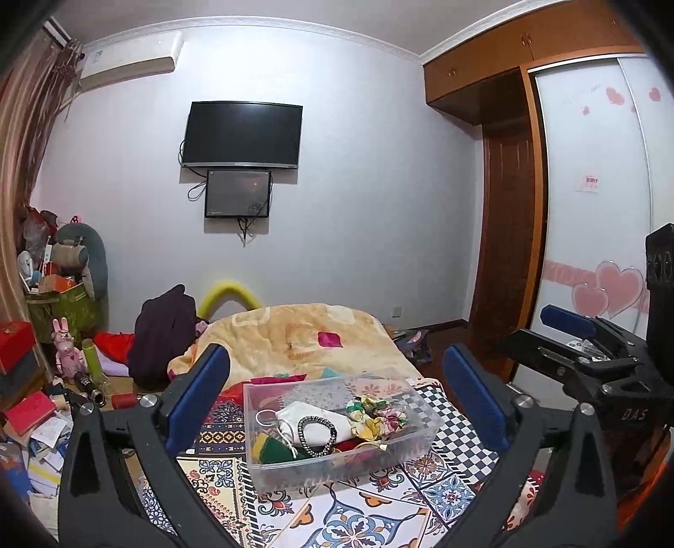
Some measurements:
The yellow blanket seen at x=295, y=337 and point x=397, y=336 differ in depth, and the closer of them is the yellow blanket seen at x=295, y=337.
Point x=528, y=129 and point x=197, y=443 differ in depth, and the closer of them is point x=197, y=443.
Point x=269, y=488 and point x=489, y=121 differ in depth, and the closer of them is point x=269, y=488.
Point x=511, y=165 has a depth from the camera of 174 cm.
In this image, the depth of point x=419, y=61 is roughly 168 cm.
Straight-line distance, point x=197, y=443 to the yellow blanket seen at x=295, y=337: 59 cm.
